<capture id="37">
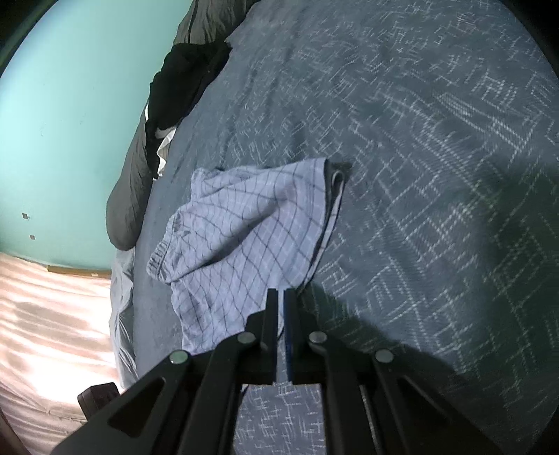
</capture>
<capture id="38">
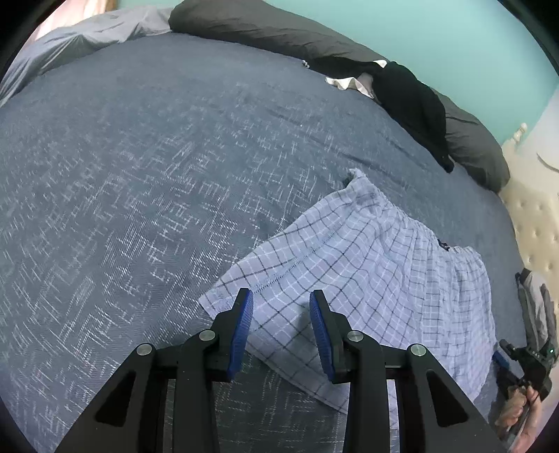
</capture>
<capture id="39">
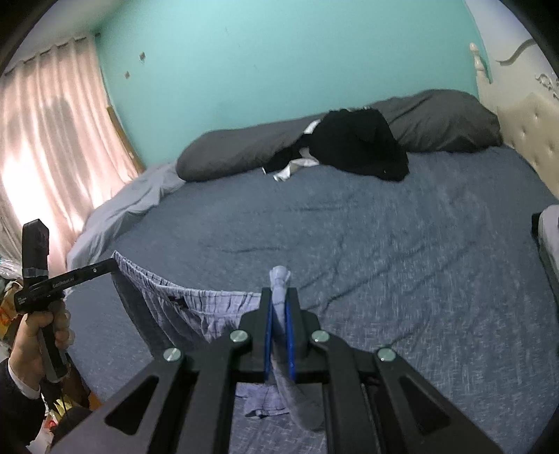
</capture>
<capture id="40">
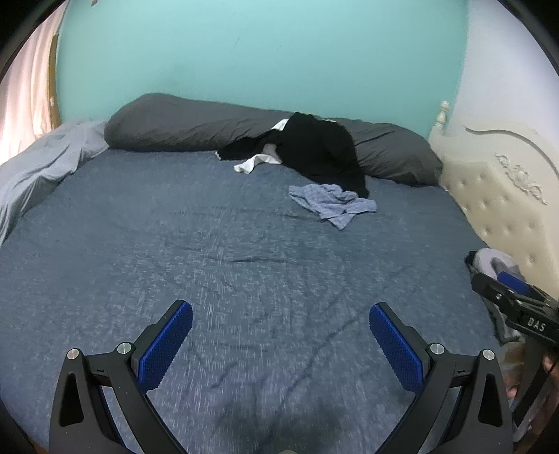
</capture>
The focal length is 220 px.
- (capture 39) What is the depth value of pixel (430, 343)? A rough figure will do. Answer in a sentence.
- Looking through the camera, pixel (430, 343) is about 9 inches away.
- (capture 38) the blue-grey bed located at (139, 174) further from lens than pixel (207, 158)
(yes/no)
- no
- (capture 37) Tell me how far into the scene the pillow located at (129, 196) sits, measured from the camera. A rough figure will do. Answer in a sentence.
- The camera is separated from the pillow located at (129, 196) by 35 inches.
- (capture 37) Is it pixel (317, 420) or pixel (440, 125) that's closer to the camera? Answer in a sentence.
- Between pixel (317, 420) and pixel (440, 125), the one that comes first in depth is pixel (440, 125).
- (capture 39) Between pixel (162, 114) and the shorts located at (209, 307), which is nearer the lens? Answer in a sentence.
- Depth-wise, of the shorts located at (209, 307) and pixel (162, 114), the nearer is the shorts located at (209, 307).
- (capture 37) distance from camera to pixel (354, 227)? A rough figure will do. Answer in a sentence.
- The depth at pixel (354, 227) is 4 inches.
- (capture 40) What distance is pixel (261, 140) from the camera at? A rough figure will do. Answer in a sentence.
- Along the camera's viewing axis, pixel (261, 140) is 32 inches out.
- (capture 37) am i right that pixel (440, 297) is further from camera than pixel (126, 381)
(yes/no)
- no
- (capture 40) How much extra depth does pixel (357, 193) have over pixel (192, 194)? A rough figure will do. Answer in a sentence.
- The camera's distance to pixel (357, 193) is greater than its distance to pixel (192, 194) by 6 inches.
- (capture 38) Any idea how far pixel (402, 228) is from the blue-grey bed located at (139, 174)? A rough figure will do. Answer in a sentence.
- Between pixel (402, 228) and the blue-grey bed located at (139, 174), the distance is 11 inches.
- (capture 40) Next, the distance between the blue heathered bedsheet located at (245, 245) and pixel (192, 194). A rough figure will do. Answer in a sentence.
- The distance of the blue heathered bedsheet located at (245, 245) from pixel (192, 194) is about 11 inches.
